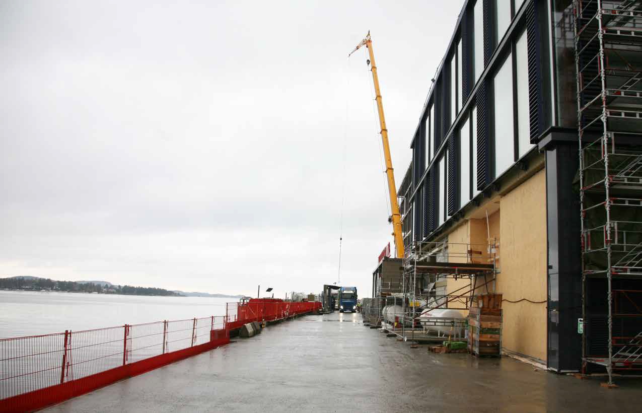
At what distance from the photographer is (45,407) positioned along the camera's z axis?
383 inches

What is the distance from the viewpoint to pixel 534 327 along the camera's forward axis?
1794 centimetres

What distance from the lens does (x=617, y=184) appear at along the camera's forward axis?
51.2 feet

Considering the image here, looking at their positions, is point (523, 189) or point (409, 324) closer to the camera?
point (523, 189)

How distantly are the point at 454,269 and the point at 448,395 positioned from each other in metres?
13.4

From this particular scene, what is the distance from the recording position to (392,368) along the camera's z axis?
15922 millimetres

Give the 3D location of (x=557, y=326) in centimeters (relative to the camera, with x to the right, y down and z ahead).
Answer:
(712, 360, 1561)

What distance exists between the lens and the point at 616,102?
1667 cm

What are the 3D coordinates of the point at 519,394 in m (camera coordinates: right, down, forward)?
(4.60, 4.35, 12.00)

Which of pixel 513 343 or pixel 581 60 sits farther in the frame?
pixel 513 343

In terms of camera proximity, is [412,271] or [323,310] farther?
[323,310]

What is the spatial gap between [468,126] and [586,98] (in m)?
10.8

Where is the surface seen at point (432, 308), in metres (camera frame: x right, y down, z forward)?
(5.56, 5.12, 25.89)

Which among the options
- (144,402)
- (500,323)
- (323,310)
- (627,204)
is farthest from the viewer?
(323,310)

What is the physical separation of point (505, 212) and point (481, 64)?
26.4 ft

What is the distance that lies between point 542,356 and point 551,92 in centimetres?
867

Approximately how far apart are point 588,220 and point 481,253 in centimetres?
1125

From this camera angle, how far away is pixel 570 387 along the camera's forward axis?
43.4 ft

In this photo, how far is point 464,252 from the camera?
94.8 feet

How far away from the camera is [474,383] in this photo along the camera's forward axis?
13.3m

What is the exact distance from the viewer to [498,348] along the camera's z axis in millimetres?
19391

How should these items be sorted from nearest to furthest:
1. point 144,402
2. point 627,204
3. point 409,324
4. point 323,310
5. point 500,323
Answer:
point 144,402
point 627,204
point 500,323
point 409,324
point 323,310

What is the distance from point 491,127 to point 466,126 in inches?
191
